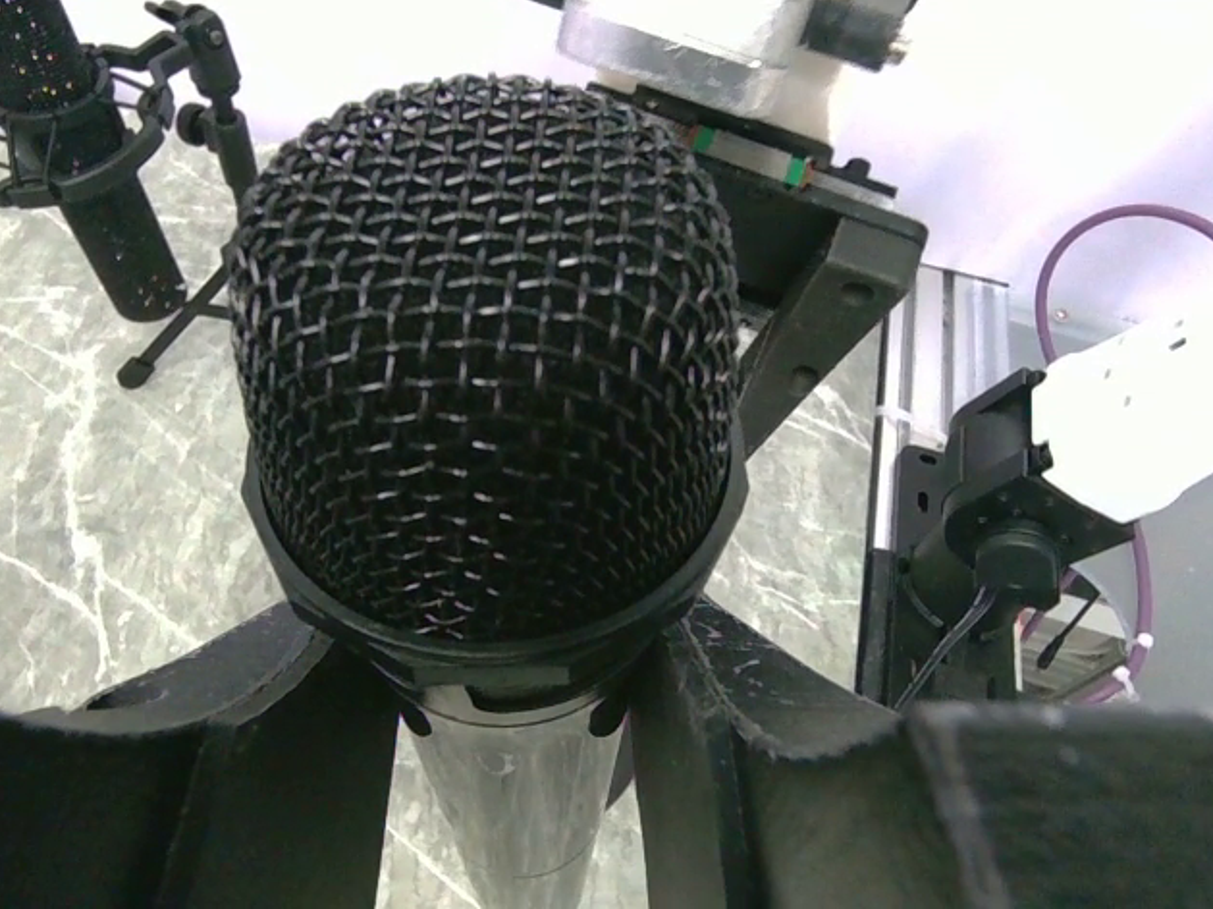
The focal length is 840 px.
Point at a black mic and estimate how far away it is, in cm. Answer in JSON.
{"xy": [483, 253], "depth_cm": 6.4}
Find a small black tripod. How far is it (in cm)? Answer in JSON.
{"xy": [188, 49], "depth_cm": 38.5}
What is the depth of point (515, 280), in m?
0.064
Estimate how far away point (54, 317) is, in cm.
55.4
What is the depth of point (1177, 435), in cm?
31.7
